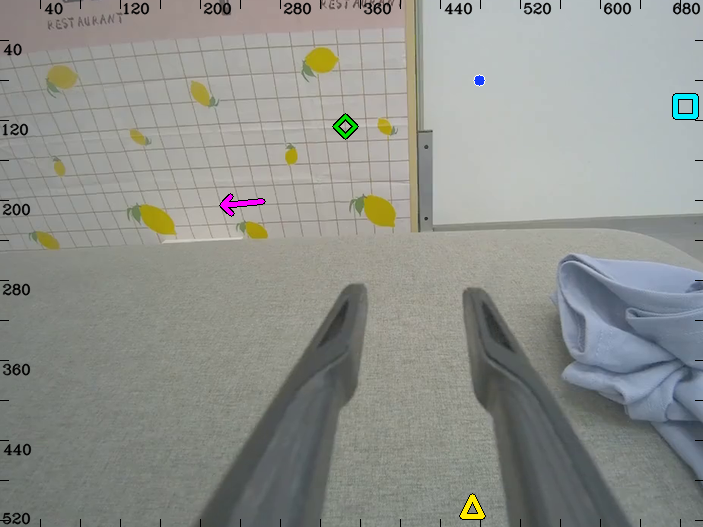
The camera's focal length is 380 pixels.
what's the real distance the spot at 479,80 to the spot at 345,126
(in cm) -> 38.9 centimeters
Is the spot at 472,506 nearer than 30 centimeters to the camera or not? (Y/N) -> Y
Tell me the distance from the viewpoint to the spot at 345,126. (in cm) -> 90.1 centimeters
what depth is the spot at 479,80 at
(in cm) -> 95.3 centimeters
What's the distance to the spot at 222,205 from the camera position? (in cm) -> 103.1 centimeters
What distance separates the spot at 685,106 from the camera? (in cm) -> 93.0 centimeters
